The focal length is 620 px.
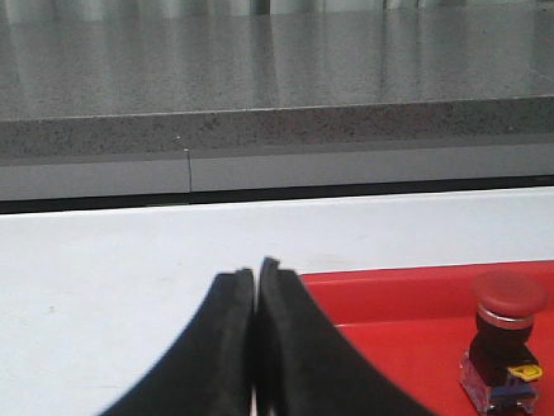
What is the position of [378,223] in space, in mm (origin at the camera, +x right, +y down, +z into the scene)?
(96, 15, 593)

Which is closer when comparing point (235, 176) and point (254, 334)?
point (254, 334)

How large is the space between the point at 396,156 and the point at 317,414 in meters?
0.586

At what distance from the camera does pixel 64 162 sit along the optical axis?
620 mm

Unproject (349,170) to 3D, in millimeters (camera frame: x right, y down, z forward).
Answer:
(75, -39, 646)

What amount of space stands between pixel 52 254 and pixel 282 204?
22.5cm

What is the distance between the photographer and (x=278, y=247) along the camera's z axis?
1.823 ft

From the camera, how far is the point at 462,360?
387mm

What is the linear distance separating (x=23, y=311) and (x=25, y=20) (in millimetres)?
825

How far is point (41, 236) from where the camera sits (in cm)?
58.1

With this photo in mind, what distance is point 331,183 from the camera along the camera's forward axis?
2.141ft

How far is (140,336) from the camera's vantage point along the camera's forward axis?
44.6 cm

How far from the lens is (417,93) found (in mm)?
643

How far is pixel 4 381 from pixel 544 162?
0.536m

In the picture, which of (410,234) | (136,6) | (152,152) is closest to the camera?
(410,234)

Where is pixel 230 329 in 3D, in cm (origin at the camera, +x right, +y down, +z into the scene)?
(-0.7, 1.9, 9.7)

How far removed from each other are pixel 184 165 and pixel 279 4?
0.672 metres

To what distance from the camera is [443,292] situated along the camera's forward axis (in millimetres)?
449

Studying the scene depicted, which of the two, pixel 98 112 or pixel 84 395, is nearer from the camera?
pixel 84 395

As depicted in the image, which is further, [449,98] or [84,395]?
[449,98]

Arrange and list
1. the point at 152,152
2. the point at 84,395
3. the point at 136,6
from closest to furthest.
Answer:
the point at 84,395 < the point at 152,152 < the point at 136,6

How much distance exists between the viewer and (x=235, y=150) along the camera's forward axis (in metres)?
0.621

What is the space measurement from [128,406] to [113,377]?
357 mm
